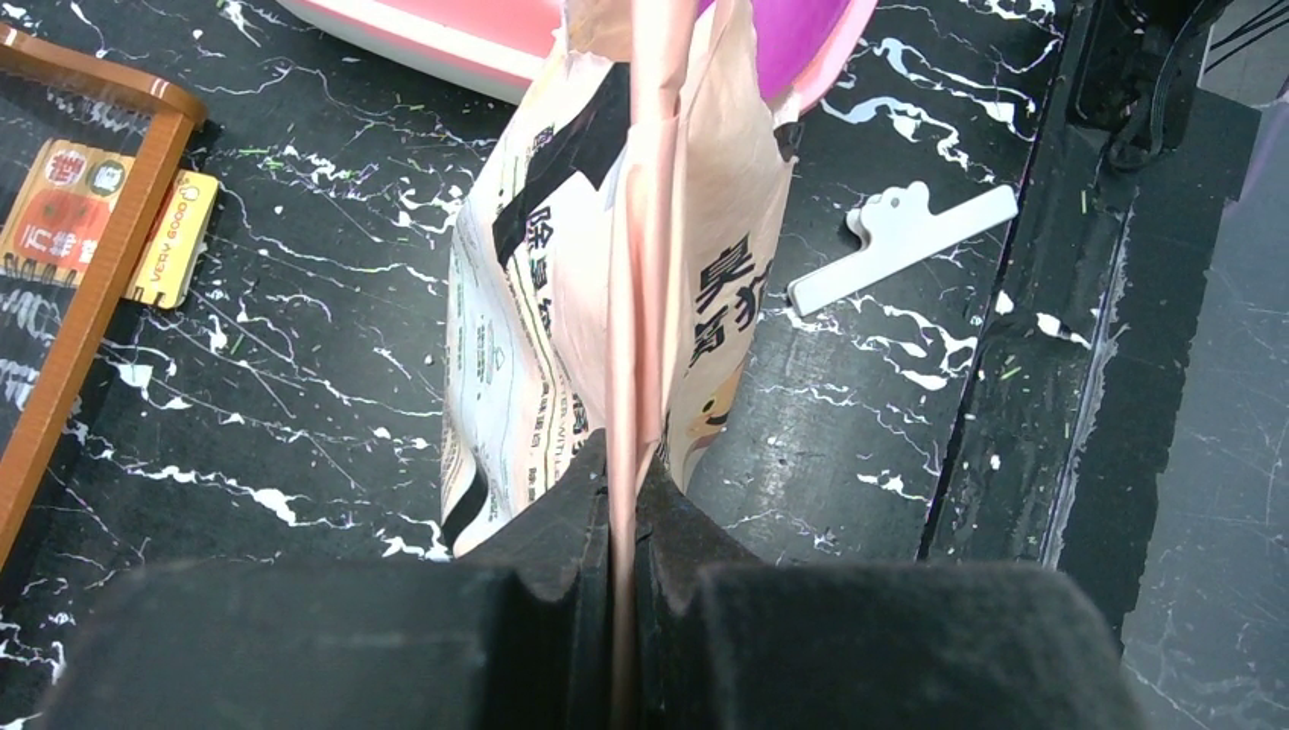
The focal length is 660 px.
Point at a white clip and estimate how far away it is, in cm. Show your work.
Position in the image: (906, 234)
Endpoints: (879, 197), (911, 265)
Span in the image = sqrt((911 - 879)^2 + (265 - 197)^2) = 75 px
True span: about 4.5 cm
Depth = focal length * true span / span in the image = 660 * 4.5 / 75 = 39.6 cm
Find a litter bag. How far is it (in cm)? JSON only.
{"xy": [642, 69], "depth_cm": 9.1}
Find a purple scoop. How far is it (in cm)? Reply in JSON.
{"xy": [780, 44], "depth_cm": 30.9}
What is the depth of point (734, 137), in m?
0.134
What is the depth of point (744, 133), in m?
0.136
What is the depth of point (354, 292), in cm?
37.7
